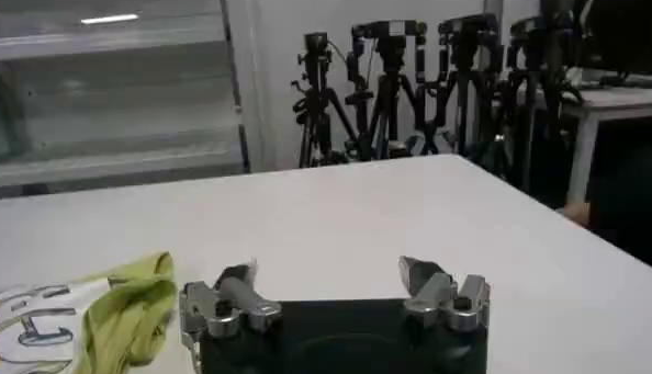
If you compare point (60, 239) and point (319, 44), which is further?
point (319, 44)

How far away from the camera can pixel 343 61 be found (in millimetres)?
1616

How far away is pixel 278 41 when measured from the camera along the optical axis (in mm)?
1566

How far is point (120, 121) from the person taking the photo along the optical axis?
1427 millimetres

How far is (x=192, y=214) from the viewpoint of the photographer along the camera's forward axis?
0.54 metres

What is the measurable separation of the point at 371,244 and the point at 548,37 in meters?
1.22

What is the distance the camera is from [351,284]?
35.4 cm

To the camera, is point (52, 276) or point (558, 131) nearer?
point (52, 276)

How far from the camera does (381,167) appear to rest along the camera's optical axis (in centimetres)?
68.3

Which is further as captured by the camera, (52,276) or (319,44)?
(319,44)

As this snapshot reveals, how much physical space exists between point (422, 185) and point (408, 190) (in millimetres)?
31

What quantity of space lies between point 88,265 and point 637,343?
1.746ft

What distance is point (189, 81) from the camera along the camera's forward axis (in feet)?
4.62

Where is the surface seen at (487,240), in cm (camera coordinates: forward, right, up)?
(41.1, 18.3, -6.1)

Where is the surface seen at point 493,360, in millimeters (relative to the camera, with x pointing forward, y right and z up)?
(255, 119, -123)

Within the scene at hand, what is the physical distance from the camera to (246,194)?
23.83 inches

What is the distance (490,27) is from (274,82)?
872mm
